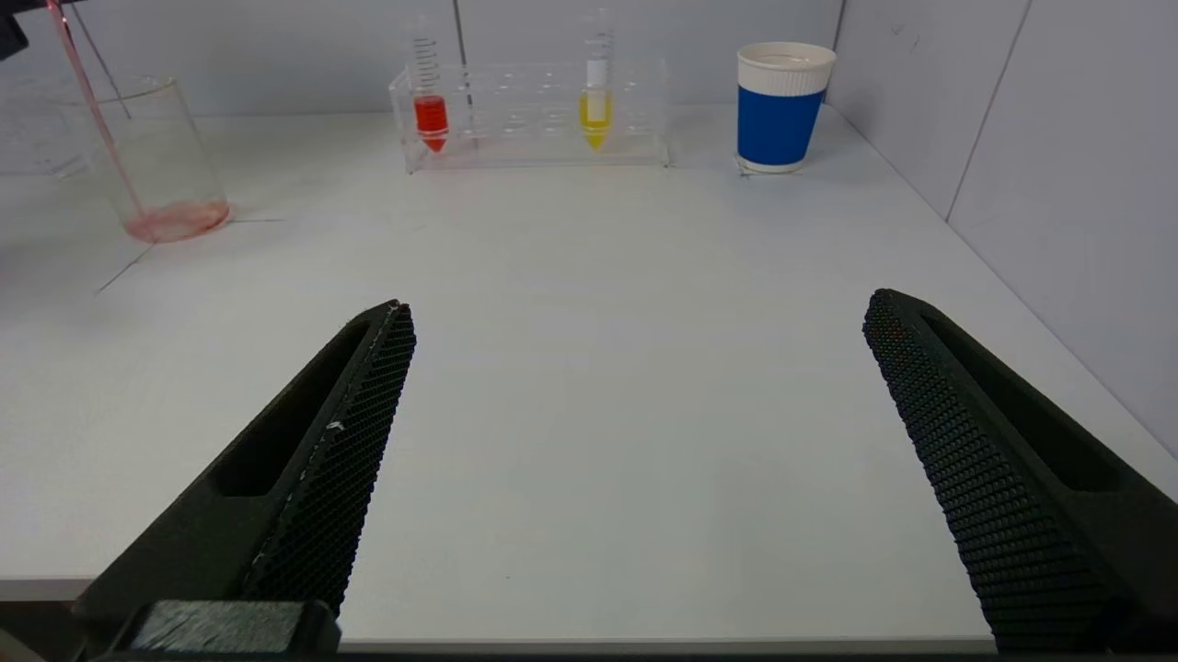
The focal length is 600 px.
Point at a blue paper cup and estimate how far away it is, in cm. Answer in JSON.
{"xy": [783, 72], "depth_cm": 45.5}
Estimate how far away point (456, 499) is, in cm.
25.9
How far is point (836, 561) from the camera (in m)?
0.232
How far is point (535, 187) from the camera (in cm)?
50.8
